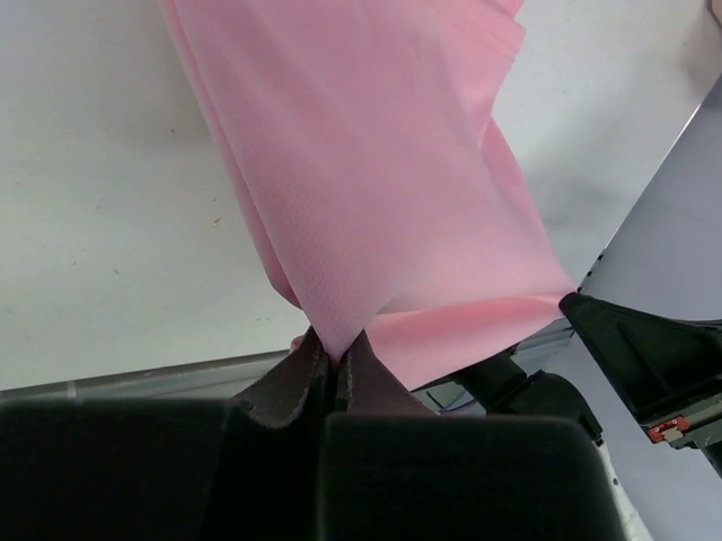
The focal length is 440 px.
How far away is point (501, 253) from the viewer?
0.235 meters

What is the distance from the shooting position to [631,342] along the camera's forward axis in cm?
27.0

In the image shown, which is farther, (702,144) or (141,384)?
(702,144)

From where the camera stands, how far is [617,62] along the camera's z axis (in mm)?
378

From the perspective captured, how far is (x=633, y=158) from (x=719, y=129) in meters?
0.174

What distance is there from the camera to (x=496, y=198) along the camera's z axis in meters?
0.239

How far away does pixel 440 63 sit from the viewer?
23.8 centimetres

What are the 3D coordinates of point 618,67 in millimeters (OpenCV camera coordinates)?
(228, -182, 384)

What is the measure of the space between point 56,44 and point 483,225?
20.1 cm

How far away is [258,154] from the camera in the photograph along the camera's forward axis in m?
0.140

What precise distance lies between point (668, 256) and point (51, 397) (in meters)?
0.718

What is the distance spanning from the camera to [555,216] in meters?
0.474

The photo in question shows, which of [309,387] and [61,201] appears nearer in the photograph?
[309,387]

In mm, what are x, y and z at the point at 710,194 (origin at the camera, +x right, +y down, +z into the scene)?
(462, -104, 575)

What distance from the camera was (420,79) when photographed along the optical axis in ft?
0.738

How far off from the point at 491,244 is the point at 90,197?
19.8 cm

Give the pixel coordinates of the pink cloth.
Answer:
(372, 203)

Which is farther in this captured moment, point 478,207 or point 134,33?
point 478,207
